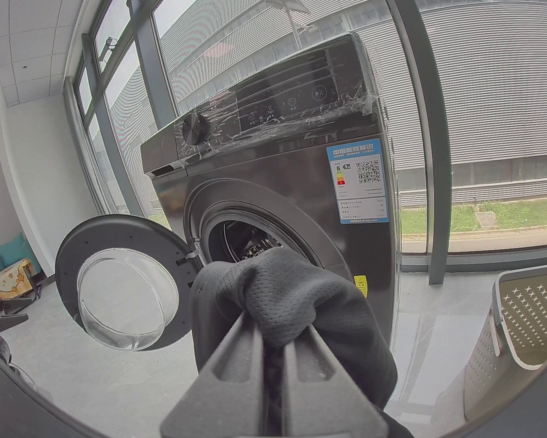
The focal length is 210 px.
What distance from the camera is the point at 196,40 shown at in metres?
0.921

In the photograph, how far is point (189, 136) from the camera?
34.4 cm

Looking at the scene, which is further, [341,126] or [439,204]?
[439,204]

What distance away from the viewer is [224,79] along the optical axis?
96.1cm

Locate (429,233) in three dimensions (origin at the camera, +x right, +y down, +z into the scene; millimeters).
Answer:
(645, 74, 742)

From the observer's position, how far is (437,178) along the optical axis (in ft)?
1.933

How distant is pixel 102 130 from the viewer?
6.373 feet

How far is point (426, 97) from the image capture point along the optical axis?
0.494 meters

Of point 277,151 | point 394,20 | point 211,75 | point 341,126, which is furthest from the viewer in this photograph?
point 211,75

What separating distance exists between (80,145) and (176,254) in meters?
3.661

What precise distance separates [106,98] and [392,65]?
2.929 m

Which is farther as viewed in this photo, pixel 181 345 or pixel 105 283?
pixel 181 345

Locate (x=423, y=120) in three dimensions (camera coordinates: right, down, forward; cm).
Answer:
(51.7, -31.9, 56.2)

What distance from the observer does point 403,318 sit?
69.2 cm

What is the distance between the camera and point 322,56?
0.637ft

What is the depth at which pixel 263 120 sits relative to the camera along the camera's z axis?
0.264 meters

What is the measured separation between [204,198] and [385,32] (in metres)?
0.856

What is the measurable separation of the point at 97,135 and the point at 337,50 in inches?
140.01

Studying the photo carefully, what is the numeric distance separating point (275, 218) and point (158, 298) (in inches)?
14.76

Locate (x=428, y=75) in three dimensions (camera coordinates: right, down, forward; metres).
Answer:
(0.491, -0.429, 0.455)

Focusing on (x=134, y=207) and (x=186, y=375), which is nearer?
(x=186, y=375)

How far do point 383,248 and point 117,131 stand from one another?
9.048 ft

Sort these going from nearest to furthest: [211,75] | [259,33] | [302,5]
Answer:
1. [302,5]
2. [259,33]
3. [211,75]
